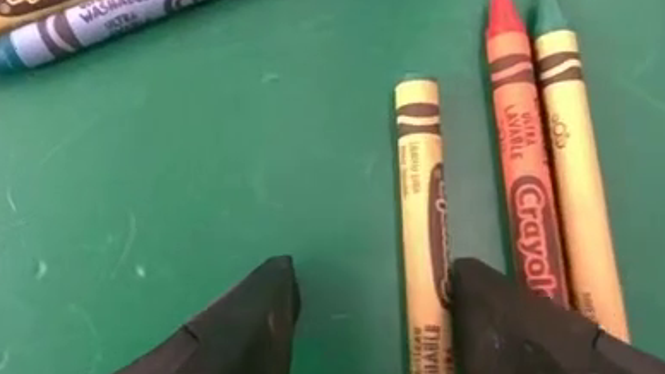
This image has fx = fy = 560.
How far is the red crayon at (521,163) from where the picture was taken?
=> 0.11 meters from the camera.
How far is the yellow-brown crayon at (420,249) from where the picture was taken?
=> 0.11 meters from the camera.
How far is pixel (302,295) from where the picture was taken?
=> 0.11 meters from the camera.
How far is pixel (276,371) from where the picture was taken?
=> 0.08 meters from the camera.
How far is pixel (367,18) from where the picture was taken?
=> 0.12 meters from the camera.
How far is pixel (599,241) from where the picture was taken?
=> 0.11 meters from the camera.
